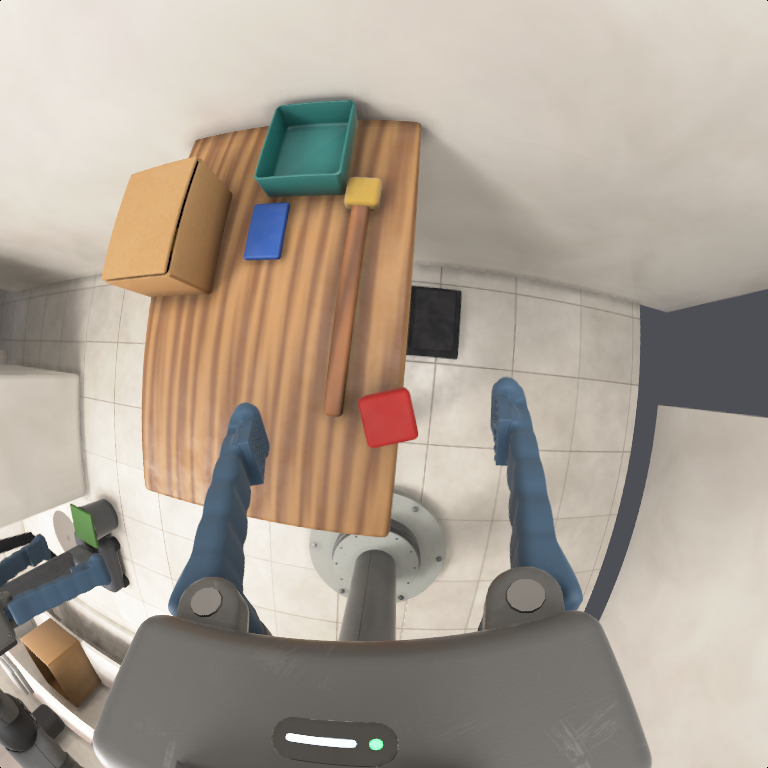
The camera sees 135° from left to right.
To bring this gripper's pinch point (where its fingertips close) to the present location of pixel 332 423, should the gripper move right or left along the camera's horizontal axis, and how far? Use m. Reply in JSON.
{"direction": "left", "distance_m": 0.065}

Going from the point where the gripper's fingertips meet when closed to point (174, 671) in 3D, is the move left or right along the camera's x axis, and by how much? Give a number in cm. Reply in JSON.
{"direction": "left", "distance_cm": 3.4}

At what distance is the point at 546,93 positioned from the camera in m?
0.30

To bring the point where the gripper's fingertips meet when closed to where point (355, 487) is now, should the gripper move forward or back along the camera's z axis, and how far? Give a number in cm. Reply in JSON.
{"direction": "forward", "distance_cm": 26.4}

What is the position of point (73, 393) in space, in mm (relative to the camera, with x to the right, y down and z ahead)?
(-1652, 51, 1182)

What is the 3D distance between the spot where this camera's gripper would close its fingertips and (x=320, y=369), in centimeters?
27.7

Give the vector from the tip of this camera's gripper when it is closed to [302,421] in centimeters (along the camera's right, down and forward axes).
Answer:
(-10.8, 3.4, 26.4)

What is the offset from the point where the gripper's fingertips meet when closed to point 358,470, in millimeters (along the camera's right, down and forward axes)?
(-30, 102, 263)

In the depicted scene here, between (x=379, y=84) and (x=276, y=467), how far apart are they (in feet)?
1.94

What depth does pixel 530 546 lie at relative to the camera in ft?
0.24

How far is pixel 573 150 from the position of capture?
0.41m

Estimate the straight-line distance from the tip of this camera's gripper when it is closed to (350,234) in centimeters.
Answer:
32.7

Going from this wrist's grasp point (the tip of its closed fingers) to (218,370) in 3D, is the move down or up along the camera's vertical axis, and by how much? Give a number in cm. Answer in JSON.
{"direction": "up", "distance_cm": 3.7}

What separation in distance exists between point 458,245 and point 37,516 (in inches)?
125.03

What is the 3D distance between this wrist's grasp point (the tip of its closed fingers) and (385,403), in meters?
0.16

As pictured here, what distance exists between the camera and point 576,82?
257 millimetres

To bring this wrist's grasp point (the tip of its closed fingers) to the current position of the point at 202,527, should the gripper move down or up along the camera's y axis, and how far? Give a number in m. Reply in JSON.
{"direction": "down", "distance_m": 0.030}

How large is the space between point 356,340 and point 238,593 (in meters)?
0.39

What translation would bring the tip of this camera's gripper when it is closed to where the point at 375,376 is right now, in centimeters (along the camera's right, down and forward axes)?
(-0.7, -2.7, 26.0)

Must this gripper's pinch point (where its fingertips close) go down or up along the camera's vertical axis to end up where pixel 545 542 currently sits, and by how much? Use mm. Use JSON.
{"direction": "down", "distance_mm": 25}
